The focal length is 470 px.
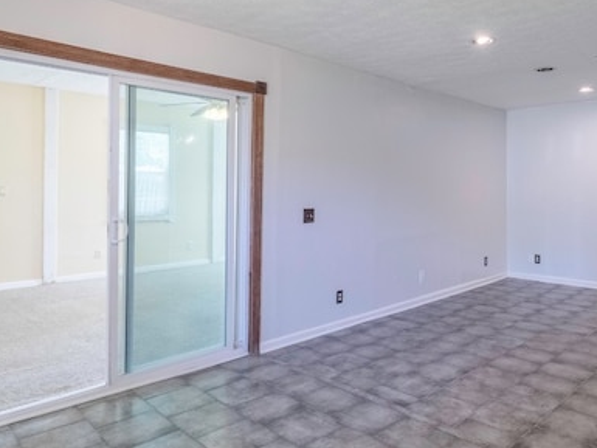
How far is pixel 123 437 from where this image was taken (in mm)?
2725

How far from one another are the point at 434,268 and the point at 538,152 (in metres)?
2.47

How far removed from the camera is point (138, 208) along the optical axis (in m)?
3.36

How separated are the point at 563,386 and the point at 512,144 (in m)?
4.36

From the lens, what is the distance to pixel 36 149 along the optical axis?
6.43 meters

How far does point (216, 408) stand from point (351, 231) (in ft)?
6.77

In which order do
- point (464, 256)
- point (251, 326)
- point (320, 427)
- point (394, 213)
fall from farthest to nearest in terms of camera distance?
point (464, 256)
point (394, 213)
point (251, 326)
point (320, 427)

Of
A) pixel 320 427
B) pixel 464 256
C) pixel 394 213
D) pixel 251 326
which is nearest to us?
pixel 320 427

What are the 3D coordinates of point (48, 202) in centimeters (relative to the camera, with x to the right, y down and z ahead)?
(-319, -31, 653)

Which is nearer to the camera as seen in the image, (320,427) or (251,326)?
(320,427)

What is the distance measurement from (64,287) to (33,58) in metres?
4.25

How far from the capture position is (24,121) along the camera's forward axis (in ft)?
20.7

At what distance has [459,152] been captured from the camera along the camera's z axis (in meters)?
5.77

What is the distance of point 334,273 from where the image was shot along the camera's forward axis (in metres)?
4.38

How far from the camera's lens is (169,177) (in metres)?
3.51

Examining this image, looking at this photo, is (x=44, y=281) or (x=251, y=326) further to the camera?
(x=44, y=281)

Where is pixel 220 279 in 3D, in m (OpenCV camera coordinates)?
(-0.59, 0.42, 3.85)

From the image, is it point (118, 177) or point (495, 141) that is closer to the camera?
point (118, 177)

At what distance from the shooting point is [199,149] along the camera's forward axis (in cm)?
364

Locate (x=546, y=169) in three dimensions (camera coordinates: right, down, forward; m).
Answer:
(3.48, -0.76, 6.20)

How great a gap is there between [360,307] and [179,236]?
1.94m

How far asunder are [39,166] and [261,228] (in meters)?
4.10

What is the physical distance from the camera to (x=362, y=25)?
321 cm
